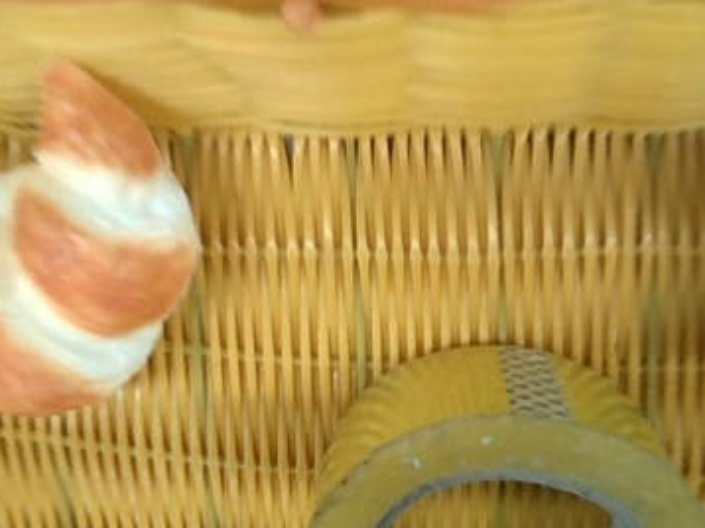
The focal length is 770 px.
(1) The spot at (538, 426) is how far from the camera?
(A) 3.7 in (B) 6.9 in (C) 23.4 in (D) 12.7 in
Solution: B
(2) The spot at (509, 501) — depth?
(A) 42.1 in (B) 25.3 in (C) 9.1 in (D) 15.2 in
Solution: C
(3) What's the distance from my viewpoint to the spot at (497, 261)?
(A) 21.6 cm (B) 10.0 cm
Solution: A
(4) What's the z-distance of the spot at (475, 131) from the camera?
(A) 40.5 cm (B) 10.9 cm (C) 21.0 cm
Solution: C
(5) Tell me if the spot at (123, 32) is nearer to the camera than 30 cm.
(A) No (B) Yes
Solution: B
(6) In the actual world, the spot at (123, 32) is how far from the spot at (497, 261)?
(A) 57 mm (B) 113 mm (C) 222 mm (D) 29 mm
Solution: B
